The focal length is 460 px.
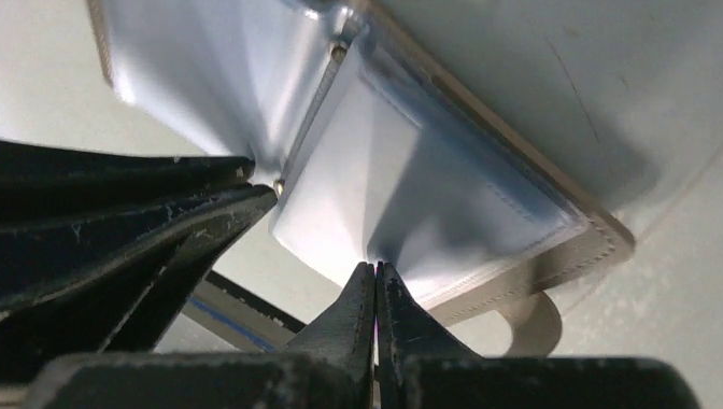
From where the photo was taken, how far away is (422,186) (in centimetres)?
11.6

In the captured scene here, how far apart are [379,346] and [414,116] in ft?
0.163

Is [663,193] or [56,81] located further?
[56,81]

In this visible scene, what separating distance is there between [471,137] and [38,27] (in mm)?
183

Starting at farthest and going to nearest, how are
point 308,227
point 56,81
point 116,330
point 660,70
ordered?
point 56,81, point 308,227, point 116,330, point 660,70

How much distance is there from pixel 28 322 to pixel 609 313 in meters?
0.153

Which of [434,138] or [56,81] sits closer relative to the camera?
[434,138]

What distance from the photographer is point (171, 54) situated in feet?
0.465

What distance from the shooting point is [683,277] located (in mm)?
107

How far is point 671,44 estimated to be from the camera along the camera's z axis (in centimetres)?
7.6

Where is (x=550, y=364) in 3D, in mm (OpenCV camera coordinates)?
(14, 12, 34)

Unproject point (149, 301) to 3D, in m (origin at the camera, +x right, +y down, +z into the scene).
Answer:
(-0.067, 0.031, 0.147)

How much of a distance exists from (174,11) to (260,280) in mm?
166

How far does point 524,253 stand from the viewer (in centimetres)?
11.7

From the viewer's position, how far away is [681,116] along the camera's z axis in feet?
0.272

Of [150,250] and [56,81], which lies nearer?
[150,250]

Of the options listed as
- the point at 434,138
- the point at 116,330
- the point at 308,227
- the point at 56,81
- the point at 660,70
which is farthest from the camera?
the point at 56,81

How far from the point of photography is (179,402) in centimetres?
3.3

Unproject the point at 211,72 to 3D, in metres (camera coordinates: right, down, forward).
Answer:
(-0.044, -0.039, 0.139)

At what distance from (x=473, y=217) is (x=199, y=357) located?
0.090 meters

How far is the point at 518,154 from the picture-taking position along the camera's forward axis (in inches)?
4.01

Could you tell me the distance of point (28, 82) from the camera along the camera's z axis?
23.5cm

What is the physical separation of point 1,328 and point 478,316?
5.08 inches
